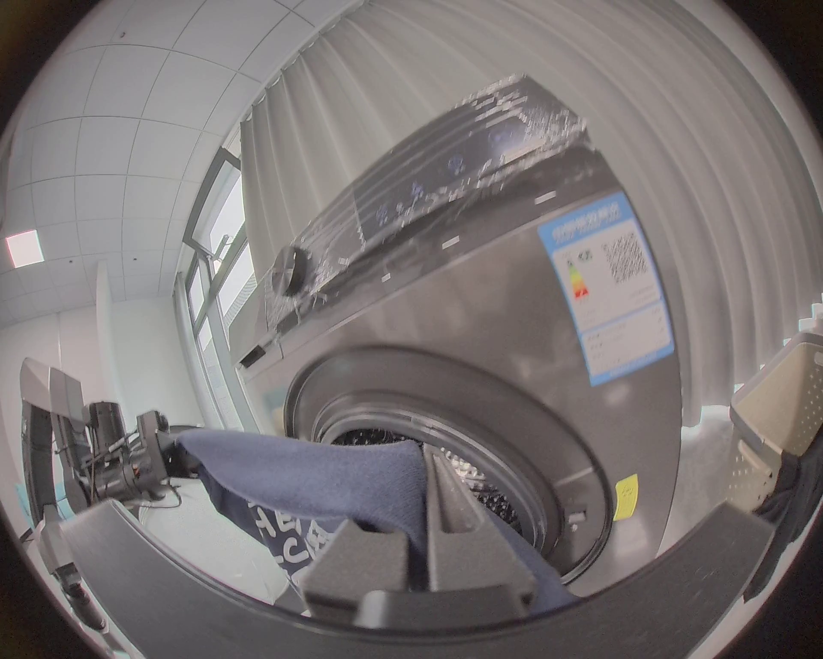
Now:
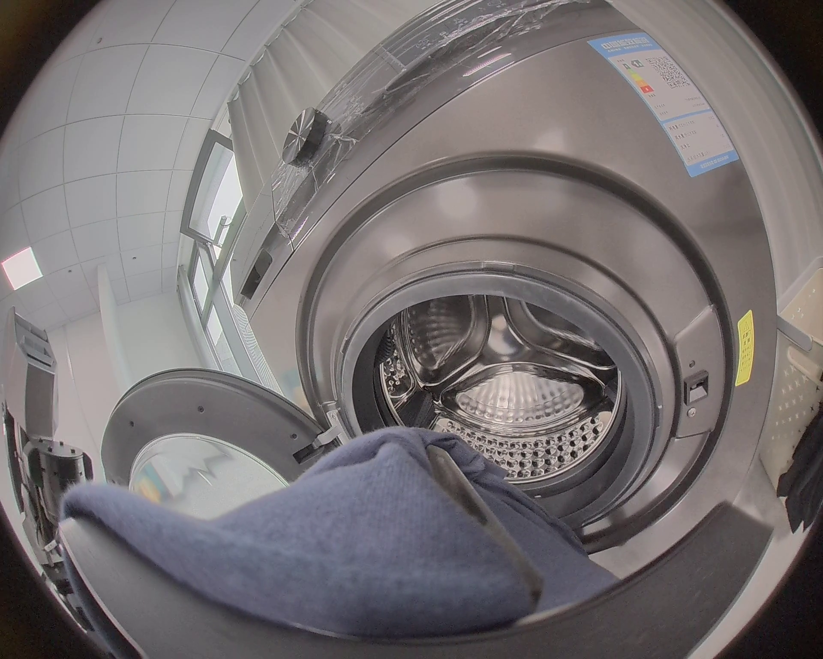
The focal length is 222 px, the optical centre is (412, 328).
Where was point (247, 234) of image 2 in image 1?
[244, 318]
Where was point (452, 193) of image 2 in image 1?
[395, 363]
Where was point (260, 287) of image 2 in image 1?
[255, 365]
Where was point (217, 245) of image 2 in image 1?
[218, 260]
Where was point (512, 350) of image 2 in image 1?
hidden
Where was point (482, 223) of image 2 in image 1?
[414, 390]
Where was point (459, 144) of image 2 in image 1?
[400, 333]
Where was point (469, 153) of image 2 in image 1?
[406, 343]
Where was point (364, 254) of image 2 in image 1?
[334, 380]
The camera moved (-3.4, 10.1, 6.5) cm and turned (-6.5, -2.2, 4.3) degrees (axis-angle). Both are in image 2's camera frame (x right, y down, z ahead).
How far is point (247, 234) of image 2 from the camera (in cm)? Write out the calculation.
In image 1: (244, 318)
Lens distortion: too large to triangulate
Depth ≈ 25.4 cm
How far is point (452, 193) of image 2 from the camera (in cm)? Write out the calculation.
In image 1: (395, 363)
Lens distortion: too large to triangulate
Depth ≈ 13.3 cm
